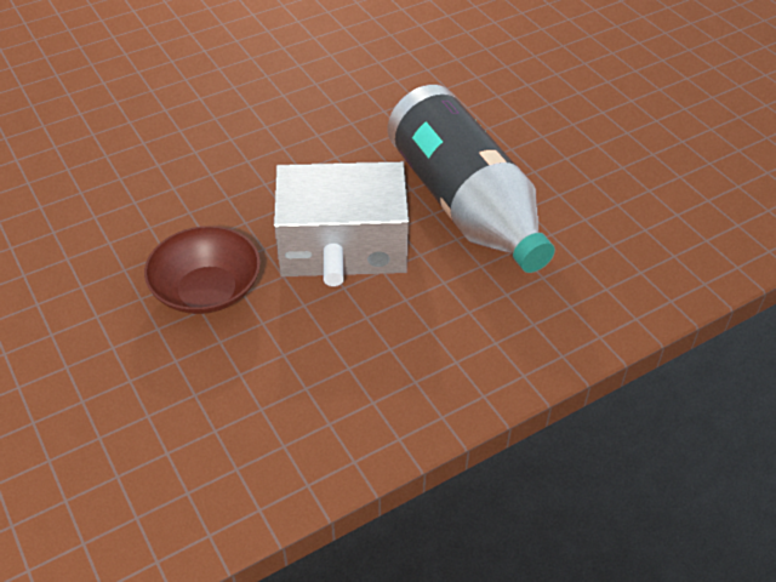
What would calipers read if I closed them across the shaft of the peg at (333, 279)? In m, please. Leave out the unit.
0.015
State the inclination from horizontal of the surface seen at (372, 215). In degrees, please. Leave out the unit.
0
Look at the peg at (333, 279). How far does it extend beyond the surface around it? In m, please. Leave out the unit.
0.031
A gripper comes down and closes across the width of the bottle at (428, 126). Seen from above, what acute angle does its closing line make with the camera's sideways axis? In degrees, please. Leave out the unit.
27
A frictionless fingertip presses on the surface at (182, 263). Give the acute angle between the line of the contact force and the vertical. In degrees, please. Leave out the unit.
41
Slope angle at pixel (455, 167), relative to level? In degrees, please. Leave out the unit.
40
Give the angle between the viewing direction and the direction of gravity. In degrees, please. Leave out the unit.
42
